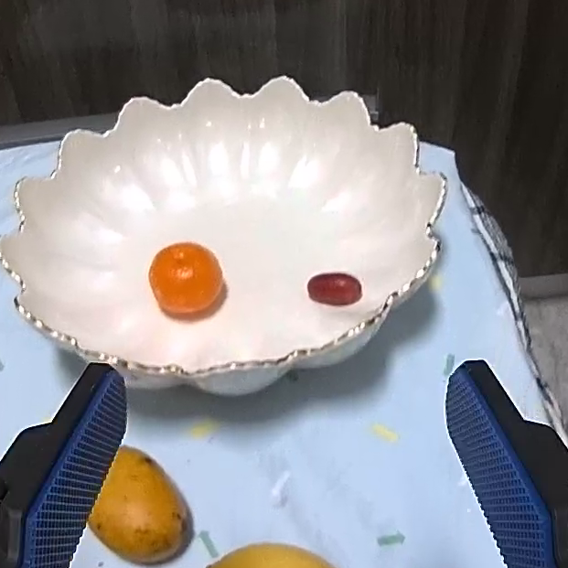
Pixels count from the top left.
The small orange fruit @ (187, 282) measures 1.7 inches across.
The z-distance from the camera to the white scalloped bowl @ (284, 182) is 17.4 inches.
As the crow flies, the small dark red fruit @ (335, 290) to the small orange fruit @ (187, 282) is 3.5 inches.
